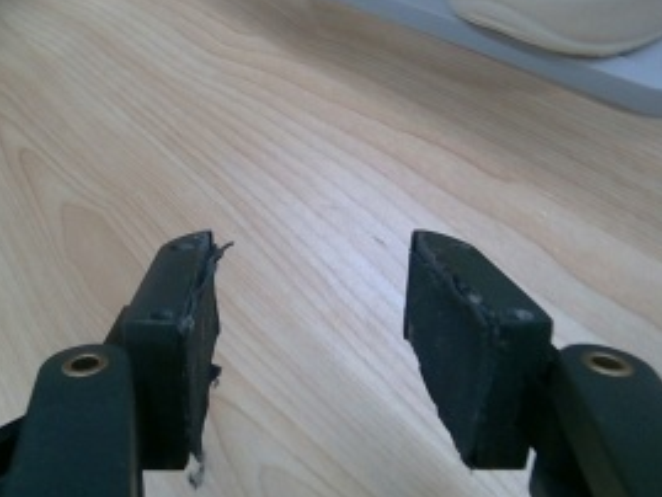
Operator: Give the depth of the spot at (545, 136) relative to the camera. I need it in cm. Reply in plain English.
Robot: The distance from the camera to the spot at (545, 136) is 20.5cm.
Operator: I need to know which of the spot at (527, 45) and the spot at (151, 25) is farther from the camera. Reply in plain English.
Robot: Checking the spot at (527, 45) against the spot at (151, 25), the farther from the camera turns out to be the spot at (151, 25).
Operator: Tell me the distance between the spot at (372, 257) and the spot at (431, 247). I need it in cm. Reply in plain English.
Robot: The spot at (372, 257) and the spot at (431, 247) are 9.5cm apart.
